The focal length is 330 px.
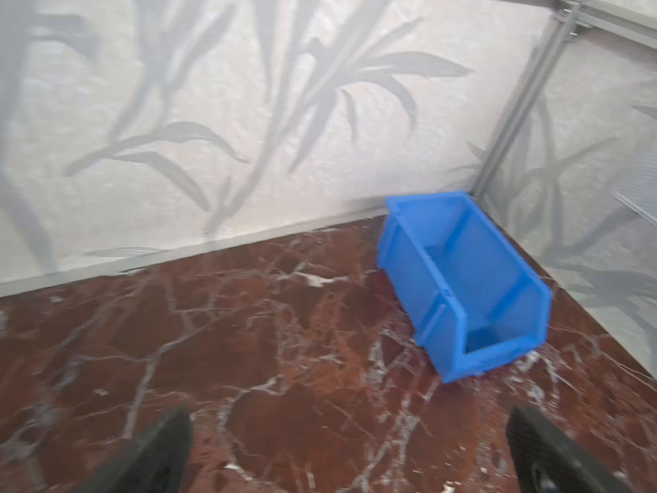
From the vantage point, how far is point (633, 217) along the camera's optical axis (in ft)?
1.707

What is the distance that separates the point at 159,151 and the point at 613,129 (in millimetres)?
712

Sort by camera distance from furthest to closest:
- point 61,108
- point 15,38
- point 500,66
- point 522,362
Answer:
point 500,66 → point 522,362 → point 61,108 → point 15,38

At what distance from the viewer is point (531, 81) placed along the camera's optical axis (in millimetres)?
602

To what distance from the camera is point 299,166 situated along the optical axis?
1.759 feet

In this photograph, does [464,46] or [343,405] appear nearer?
[343,405]

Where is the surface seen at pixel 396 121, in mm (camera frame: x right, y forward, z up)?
(120, 561, 203)

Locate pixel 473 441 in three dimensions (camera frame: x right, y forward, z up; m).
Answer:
(0.176, 0.387, -0.219)

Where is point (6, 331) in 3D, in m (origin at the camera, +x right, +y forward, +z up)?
(-0.365, 0.399, -0.090)

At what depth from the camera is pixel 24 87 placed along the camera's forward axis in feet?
1.106

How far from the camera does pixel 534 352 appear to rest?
481 mm

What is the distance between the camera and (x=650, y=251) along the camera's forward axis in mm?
509

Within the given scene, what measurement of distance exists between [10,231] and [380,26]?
525 mm

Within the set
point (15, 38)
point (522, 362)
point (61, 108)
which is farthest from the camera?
point (522, 362)

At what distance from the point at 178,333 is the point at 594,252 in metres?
0.713

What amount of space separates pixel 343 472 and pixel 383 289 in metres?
0.244

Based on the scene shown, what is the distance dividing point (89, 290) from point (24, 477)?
0.196 metres

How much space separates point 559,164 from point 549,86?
141 millimetres

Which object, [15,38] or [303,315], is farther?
[303,315]

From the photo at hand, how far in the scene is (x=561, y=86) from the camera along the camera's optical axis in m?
0.576

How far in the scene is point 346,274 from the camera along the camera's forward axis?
0.528 meters

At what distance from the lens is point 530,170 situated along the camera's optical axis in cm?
66.3

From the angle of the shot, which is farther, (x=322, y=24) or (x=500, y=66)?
(x=500, y=66)
